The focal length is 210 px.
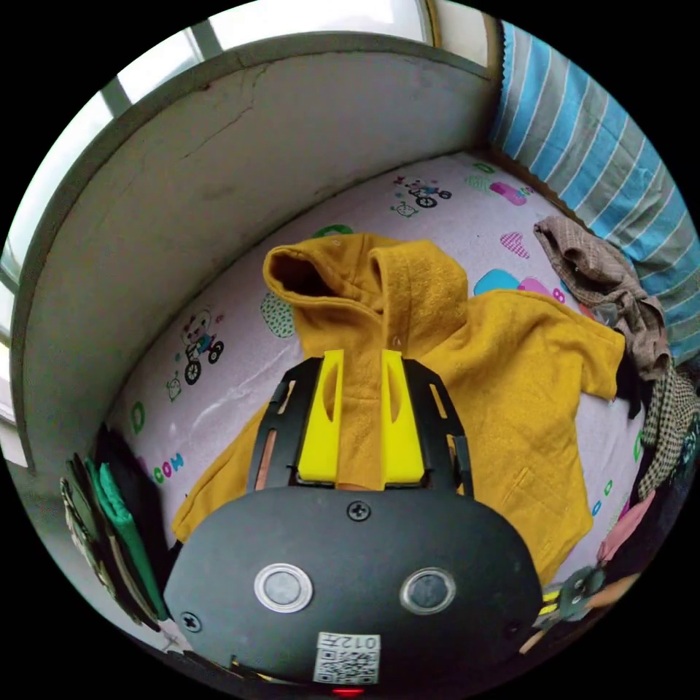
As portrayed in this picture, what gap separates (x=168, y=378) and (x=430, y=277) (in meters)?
0.644

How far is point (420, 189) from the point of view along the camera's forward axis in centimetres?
47.7

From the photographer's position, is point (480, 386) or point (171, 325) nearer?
point (480, 386)

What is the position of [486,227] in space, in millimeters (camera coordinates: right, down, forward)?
(362, -345, 414)

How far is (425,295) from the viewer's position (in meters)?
0.270

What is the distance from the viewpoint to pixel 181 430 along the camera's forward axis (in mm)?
370

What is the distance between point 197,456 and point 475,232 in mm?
858

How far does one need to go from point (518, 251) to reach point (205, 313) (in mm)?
836

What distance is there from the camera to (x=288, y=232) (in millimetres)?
484

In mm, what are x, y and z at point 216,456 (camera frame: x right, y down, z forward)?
(-284, 208, 343)

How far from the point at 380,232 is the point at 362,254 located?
0.141 m

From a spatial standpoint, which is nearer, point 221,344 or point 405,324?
point 405,324

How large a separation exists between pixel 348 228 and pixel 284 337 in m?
0.315

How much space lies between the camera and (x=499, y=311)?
30.9 cm

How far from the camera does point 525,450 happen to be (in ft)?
0.838

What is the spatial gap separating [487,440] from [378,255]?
0.332 m

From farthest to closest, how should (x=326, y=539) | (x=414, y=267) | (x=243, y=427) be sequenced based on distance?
(x=243, y=427) > (x=414, y=267) > (x=326, y=539)

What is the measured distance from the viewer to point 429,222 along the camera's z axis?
1.426 feet

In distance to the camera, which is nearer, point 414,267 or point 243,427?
point 414,267

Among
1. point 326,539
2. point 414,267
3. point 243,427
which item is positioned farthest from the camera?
point 243,427

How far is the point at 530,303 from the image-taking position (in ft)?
0.997

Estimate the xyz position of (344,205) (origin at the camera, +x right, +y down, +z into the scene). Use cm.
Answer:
(-2.1, -42.8, 48.7)

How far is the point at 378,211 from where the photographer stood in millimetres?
464
